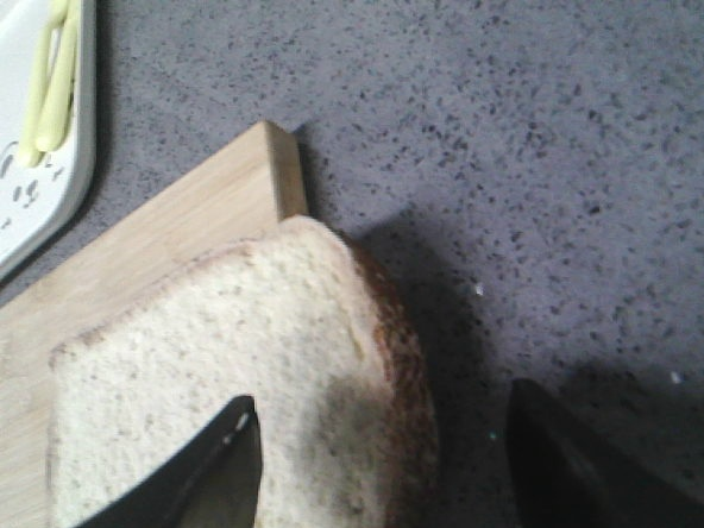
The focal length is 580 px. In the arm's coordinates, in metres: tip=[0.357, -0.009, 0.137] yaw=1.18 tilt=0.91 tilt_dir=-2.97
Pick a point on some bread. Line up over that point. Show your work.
Bread: pixel (289, 318)
Where the gripper would land: (414, 435)
Offset right in the picture ≈ -0.034 m
Offset up in the picture ≈ 0.030 m
Picture right, in the arm's axes = (cos(yaw), sin(yaw)) = (cos(1.18), sin(1.18)) = (0.381, 0.925)
Picture up, in the arm's axes = (-sin(yaw), cos(yaw)) = (-0.925, 0.381)
Move = offset right × picture right + offset up × picture up = -0.034 × (0.381, 0.925) + 0.030 × (-0.925, 0.381) = (-0.041, -0.020) m
Goal = tip + move = (0.357, -0.009) + (-0.041, -0.020) = (0.316, -0.029) m
Distance to move = √((-0.041)² + (-0.020)²) = 0.046 m
Lined up before the move (within 0.02 m)? 0.046 ≥ 0.02, so no
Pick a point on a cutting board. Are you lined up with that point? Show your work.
Cutting board: pixel (239, 193)
Where the gripper would land: (414, 435)
Offset right in the picture ≈ -0.076 m
Offset up in the picture ≈ 0.089 m
Picture right, in the arm's axes = (cos(yaw), sin(yaw)) = (cos(1.18), sin(1.18)) = (0.381, 0.925)
Picture up, in the arm's axes = (-sin(yaw), cos(yaw)) = (-0.925, 0.381)
Move = offset right × picture right + offset up × picture up = -0.076 × (0.381, 0.925) + 0.089 × (-0.925, 0.381) = (-0.111, -0.036) m
Goal = tip + move = (0.357, -0.009) + (-0.111, -0.036) = (0.246, -0.045) m
Distance to move = √((-0.111)² + (-0.036)²) = 0.117 m
Lined up (within 0.02 m)? 0.117 ≥ 0.02, so no
